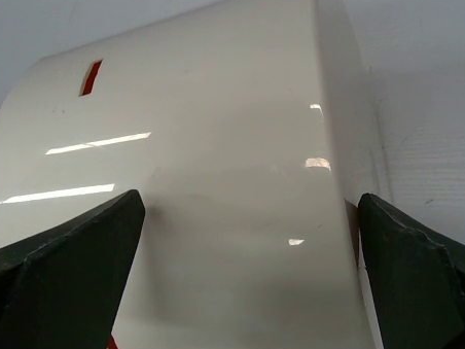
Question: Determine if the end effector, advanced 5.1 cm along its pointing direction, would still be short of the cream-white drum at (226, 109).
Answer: No

